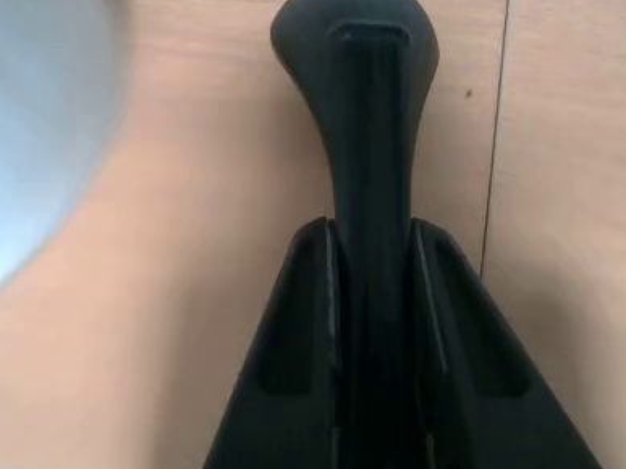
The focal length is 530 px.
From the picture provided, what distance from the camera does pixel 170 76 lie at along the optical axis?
0.20m

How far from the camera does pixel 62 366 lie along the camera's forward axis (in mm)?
164

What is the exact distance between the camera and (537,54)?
211 millimetres

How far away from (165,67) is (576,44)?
0.16 m

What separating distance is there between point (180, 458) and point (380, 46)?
0.13 m

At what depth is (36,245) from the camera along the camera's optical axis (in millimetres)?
180

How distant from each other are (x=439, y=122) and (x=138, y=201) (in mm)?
112

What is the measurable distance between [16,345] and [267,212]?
0.293 feet

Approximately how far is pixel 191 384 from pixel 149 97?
4.22 inches

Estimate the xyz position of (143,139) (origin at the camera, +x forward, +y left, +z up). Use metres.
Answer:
(0.194, 0.061, 0.034)

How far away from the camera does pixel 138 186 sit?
0.616ft

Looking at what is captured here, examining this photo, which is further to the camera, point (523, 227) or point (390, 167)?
point (523, 227)

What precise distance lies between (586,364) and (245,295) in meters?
0.11

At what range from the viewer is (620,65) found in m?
0.20

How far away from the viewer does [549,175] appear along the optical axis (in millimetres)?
184

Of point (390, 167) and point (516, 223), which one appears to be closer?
point (390, 167)

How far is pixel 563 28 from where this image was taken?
0.711 ft

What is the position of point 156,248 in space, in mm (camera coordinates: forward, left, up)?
(179, 52, -5)

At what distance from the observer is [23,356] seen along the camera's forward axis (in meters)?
0.17

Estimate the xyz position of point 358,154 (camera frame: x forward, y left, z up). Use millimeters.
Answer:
(125, -11, 19)
